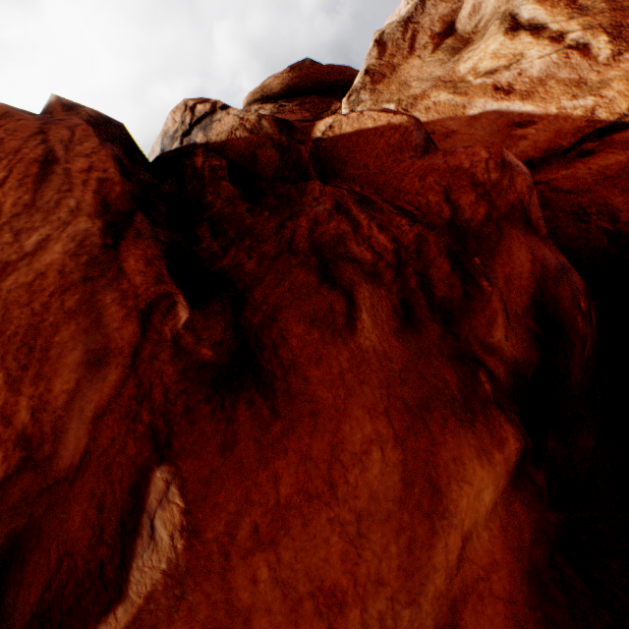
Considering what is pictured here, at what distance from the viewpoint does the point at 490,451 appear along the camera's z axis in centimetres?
252

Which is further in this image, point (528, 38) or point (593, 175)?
point (528, 38)

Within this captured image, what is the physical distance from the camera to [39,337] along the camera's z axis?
2.44 m

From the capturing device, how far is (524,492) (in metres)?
2.73

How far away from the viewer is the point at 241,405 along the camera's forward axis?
213 cm

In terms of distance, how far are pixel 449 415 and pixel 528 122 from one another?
786 cm

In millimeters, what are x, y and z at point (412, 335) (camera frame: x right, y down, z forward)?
(958, 207, 3082)

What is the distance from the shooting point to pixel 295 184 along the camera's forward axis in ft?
17.2

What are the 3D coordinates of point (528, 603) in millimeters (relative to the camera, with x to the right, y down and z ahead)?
(1528, 2069, 2248)

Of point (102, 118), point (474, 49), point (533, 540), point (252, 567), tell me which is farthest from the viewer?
point (474, 49)

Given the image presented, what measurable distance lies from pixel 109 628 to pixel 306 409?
156 cm

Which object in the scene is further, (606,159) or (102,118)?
(606,159)

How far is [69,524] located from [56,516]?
191 millimetres

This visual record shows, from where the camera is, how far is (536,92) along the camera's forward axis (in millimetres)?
7070

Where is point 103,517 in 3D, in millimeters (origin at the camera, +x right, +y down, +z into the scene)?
(-1303, 1254, 1943)

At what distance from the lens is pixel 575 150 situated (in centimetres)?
654

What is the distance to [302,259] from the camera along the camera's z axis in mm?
3385

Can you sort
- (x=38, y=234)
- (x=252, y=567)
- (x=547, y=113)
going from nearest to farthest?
(x=252, y=567), (x=38, y=234), (x=547, y=113)

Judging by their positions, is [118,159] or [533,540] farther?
[118,159]

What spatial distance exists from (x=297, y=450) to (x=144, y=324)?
5.37 ft

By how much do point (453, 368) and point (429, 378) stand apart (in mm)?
446

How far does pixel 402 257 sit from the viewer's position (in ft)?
11.6

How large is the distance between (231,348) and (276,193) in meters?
3.58
